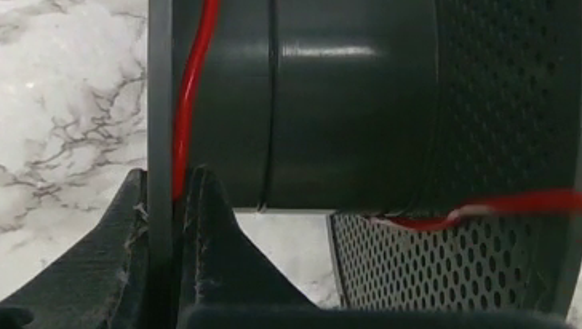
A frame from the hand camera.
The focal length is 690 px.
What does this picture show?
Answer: It shows a close-up of dark gripper fingers near a dark cylindrical object and a panel full of holes, with a glossy red cable-like strand, over a white marbled surface.
The point at (326, 90) is how far from the camera?
Answer: It's roughly 15.0 centimeters from the lens.
Along the viewing direction, how far away is pixel (542, 310)?
Answer: 11.9 centimeters.
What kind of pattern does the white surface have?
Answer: It has a marble-like pattern of grey veins.
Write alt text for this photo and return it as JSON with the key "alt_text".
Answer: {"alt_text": "Close-up of a dark cylinder and perforated panel with a red cable-like strand, above a white marbled surface"}
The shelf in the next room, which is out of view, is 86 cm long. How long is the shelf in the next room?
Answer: The shelf in the next room is 86 cm long.
